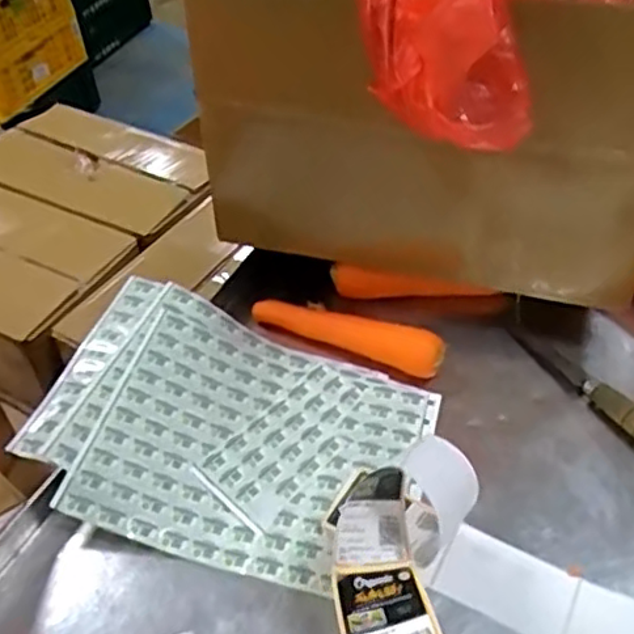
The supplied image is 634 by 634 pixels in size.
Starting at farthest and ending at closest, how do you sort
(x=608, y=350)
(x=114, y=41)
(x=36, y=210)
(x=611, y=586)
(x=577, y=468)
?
(x=114, y=41), (x=36, y=210), (x=608, y=350), (x=577, y=468), (x=611, y=586)

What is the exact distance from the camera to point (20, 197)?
116.4 centimetres

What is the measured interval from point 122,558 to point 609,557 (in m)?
0.396

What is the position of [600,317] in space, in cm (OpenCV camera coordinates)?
(29.0, 0.1, 75.8)

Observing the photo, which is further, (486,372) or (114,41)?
(114,41)

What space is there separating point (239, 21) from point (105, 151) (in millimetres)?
741

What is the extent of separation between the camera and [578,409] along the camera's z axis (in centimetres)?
70.1

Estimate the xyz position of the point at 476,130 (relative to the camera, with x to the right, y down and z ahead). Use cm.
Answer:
(12.0, -14.1, 55.6)

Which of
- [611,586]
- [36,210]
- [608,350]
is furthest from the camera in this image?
[36,210]

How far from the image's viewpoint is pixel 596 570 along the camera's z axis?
1.979 ft

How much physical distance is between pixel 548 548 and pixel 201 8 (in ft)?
1.742

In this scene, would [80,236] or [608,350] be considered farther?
[80,236]

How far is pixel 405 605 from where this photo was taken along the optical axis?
0.525 m

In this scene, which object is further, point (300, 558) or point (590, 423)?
point (590, 423)

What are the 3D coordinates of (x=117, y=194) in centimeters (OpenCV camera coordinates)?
(-31.5, -19.4, 118.8)

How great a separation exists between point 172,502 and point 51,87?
1.516m

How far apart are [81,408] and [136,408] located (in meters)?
0.046

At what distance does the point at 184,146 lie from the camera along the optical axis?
133.4 centimetres

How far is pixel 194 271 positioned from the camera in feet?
3.491

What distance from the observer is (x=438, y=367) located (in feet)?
2.367

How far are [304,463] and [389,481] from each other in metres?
0.109

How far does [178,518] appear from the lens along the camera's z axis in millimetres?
638

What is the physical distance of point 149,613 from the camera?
0.599 m
